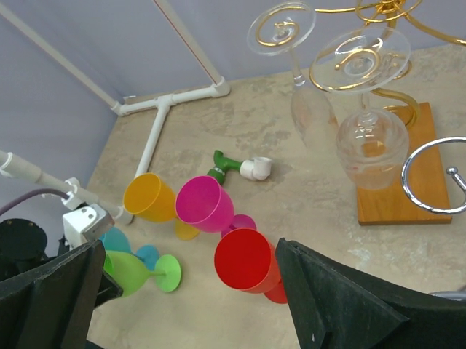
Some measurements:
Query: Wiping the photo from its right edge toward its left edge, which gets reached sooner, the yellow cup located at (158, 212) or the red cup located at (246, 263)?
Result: the red cup
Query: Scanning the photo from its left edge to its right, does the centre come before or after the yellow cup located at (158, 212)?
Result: after
